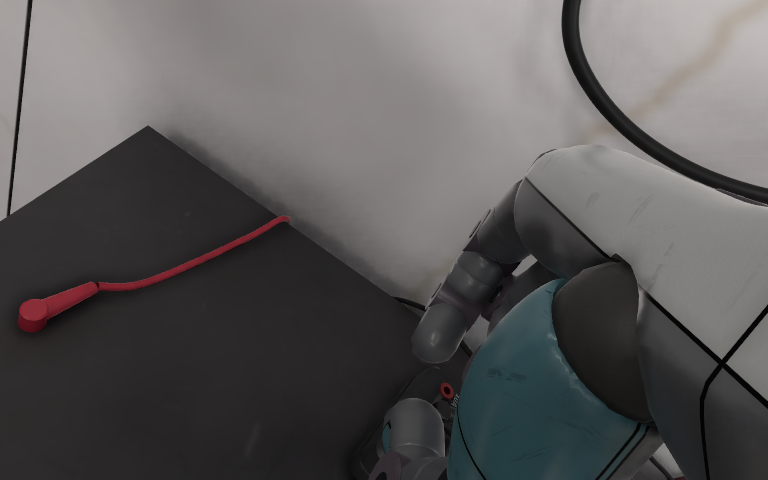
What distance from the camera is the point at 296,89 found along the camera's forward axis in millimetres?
266

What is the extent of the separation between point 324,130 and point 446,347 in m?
0.14

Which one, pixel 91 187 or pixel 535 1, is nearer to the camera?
pixel 535 1

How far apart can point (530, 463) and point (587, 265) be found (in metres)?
0.04

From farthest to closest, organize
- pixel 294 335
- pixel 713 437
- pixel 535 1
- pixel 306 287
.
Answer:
1. pixel 306 287
2. pixel 294 335
3. pixel 535 1
4. pixel 713 437

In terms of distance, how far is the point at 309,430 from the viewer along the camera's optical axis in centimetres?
23.4

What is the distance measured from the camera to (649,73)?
0.21 meters

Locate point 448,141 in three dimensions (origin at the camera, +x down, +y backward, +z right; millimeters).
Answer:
(-51, -259, 33)

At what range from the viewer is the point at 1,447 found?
17.0cm

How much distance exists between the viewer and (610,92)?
22.4 centimetres

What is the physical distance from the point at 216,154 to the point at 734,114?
26.9 cm

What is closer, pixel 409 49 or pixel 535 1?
pixel 535 1

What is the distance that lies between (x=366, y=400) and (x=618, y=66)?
0.20 m

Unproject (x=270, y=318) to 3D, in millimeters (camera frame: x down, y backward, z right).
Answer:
(40, -257, -58)

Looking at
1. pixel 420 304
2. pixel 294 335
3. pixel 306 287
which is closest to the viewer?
pixel 294 335

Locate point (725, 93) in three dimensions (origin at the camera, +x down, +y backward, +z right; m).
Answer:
(-0.061, -0.211, 0.143)

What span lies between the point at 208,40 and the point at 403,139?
0.11 meters

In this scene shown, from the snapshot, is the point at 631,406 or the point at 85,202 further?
the point at 85,202

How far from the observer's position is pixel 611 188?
0.11 metres

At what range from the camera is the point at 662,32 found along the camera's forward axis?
204mm

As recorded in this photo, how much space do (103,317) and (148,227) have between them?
0.05 m

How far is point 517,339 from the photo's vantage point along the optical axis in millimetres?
99

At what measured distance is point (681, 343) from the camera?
0.244 ft
